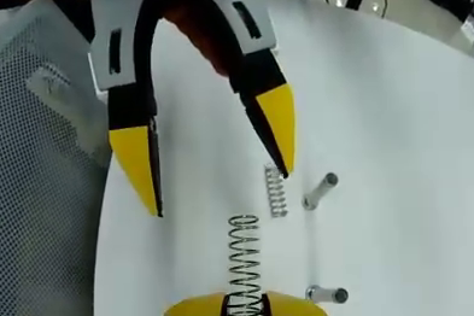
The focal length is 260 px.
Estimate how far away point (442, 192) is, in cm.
25.9
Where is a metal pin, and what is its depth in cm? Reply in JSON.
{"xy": [329, 181], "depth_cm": 18.9}
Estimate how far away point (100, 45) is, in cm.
10.3
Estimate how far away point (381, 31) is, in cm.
39.5
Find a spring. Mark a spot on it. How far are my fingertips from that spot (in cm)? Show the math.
Where the fingertips would meet: pixel (243, 303), depth ≈ 12.5 cm
Spring: pixel (273, 181), depth ≈ 24.8 cm
Ahead = object depth - fingertip depth = 24.8 - 12.5 = 12.3 cm
Right of the fingertips ≈ 3.2 cm
Down from the fingertips ≈ -6.6 cm
Distance = √(ahead² + right² + down²) = √(12.3² + 3.2² + (-6.6)²) = 14.3 cm
